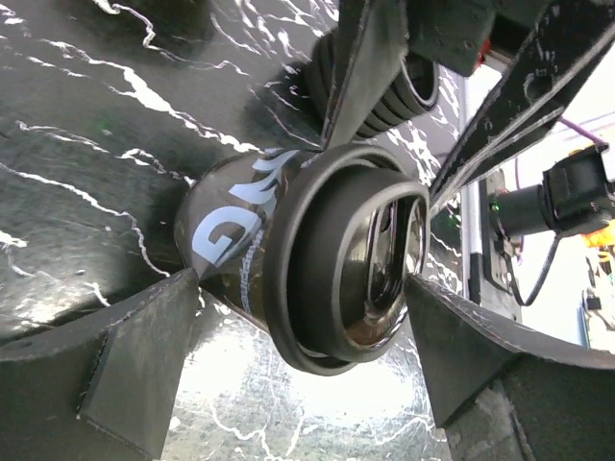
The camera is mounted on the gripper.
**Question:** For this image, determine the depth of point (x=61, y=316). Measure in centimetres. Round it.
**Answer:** Looks like 16 centimetres.

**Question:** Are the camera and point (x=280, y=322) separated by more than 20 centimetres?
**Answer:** No

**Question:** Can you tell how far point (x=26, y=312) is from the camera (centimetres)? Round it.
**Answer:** Around 15 centimetres.

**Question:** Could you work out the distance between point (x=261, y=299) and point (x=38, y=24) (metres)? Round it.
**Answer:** Roughly 0.17 metres.

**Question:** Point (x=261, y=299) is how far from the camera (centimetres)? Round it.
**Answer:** It's 13 centimetres away.

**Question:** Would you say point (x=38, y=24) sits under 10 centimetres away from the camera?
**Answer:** No

